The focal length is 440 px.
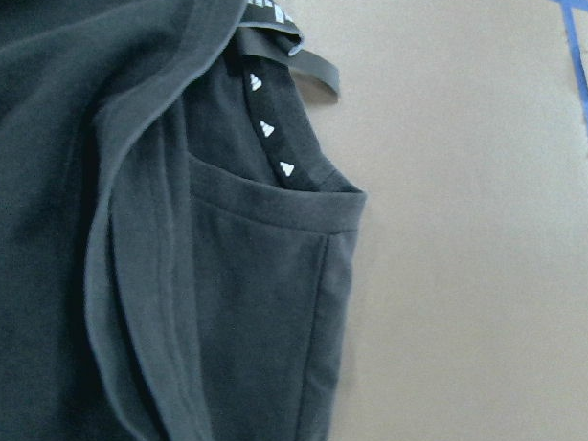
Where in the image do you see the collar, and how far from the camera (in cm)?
(272, 147), 18.7 cm

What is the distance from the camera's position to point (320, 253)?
0.176 m

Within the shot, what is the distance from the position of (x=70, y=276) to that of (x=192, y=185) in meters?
0.053

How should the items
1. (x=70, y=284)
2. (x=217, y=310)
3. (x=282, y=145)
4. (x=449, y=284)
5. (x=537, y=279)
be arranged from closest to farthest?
(x=70, y=284) → (x=217, y=310) → (x=282, y=145) → (x=449, y=284) → (x=537, y=279)

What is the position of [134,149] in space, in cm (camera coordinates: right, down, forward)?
(-5.8, -2.6, 16.1)

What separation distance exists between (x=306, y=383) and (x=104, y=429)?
0.233ft

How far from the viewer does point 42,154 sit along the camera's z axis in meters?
0.141

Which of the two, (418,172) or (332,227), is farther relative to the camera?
(418,172)

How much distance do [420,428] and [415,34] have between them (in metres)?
0.195

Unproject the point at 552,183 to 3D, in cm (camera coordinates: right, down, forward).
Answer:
(15.0, -2.2, 25.6)

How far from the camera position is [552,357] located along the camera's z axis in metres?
0.227

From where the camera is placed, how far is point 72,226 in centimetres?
14.6

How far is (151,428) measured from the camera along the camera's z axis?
5.73 inches

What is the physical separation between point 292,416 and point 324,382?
0.017 metres

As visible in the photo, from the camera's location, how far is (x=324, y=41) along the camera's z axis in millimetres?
213

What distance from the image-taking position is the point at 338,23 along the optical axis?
218 millimetres

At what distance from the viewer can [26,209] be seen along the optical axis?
13.9 centimetres

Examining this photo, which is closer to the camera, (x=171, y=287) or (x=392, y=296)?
(x=171, y=287)
